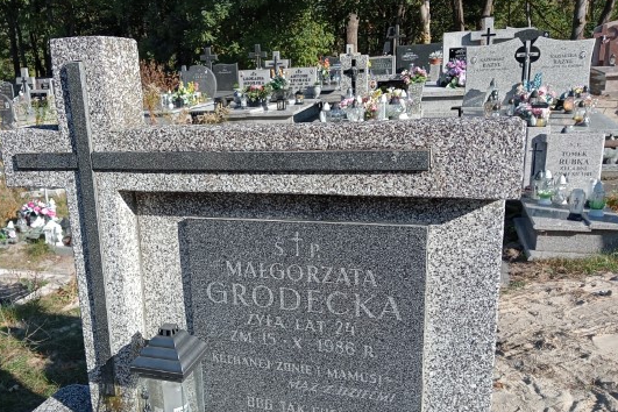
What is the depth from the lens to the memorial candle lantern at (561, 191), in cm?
443.4
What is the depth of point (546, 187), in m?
4.048
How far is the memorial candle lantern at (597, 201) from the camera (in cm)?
373.3
